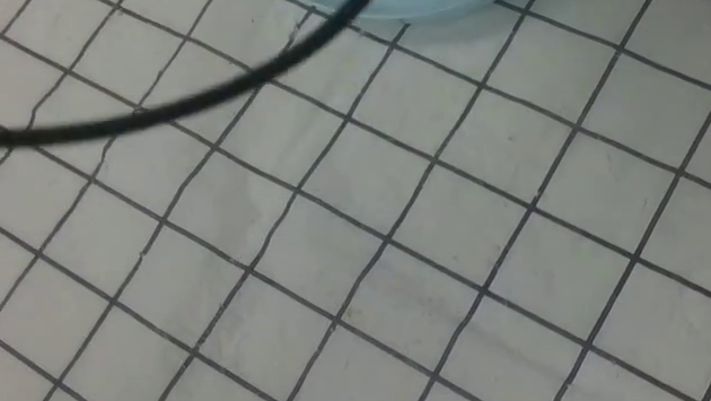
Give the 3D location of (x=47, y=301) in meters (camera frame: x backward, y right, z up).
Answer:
(-0.475, -0.133, -0.044)

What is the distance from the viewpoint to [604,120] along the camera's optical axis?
1.370 feet

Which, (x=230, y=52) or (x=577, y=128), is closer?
(x=577, y=128)

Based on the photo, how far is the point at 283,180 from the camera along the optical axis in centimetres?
45.8

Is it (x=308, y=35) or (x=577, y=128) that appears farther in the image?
(x=308, y=35)

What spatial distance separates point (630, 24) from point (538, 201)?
8.9 cm

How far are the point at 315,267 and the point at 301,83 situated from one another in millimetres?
90

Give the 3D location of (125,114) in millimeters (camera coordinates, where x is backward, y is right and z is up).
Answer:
(-499, -107, 41)

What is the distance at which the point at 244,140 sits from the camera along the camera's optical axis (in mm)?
472

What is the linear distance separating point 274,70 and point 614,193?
166mm

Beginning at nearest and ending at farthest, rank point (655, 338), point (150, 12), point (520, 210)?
point (655, 338) → point (520, 210) → point (150, 12)

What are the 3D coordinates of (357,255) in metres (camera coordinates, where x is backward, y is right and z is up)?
(-0.433, 0.001, -0.023)

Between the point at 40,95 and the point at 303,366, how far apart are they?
201 mm

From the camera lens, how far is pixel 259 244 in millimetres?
450

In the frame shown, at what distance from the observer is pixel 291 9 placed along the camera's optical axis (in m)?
0.491

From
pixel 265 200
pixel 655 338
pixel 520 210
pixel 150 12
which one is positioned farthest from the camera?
pixel 150 12

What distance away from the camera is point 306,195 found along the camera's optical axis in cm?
45.2

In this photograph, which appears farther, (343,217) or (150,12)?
(150,12)

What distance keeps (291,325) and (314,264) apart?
2.7cm

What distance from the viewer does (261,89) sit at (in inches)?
18.89

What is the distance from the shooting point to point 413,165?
0.439 m

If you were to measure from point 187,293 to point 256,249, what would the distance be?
3.5 centimetres

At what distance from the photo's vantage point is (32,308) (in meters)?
0.476
